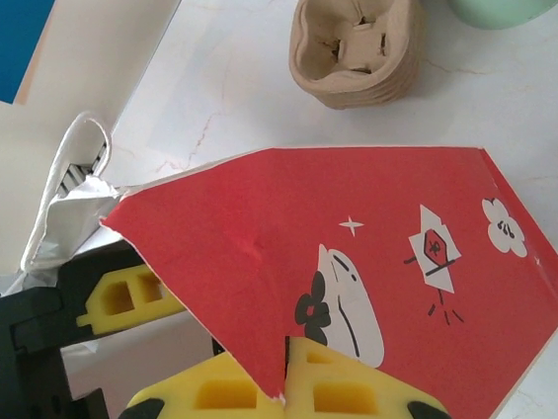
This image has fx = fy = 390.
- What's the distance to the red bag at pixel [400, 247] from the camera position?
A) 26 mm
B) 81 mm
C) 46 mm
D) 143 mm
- D
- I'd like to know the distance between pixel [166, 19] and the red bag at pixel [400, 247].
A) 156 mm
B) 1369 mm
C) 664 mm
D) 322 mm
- C
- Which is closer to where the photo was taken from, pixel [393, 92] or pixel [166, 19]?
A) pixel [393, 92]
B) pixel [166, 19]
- A
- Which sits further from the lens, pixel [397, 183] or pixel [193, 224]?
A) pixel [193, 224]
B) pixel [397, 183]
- B
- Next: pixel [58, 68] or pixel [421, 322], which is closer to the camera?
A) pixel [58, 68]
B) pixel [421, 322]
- B
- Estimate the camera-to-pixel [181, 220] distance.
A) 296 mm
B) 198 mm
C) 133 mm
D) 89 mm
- D
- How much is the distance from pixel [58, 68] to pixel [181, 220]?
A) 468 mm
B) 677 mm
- B
